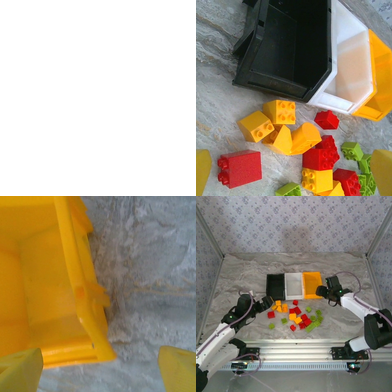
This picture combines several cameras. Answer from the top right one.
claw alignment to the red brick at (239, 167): Left: 6 centimetres, down: 7 centimetres.
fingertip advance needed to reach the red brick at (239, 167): 6 centimetres.
